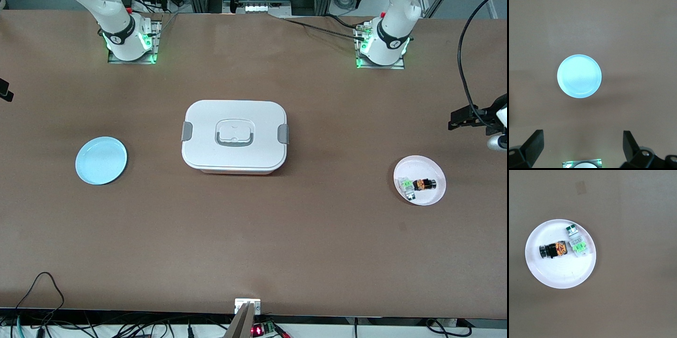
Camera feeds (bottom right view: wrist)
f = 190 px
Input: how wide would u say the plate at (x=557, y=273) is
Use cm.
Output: 18.6 cm wide.
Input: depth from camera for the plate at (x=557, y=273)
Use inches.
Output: Estimated at 20.3 in.
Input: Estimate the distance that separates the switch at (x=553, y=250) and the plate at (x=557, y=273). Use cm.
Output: Approximately 7.4 cm.
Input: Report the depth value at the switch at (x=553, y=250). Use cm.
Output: Looks like 47.3 cm.
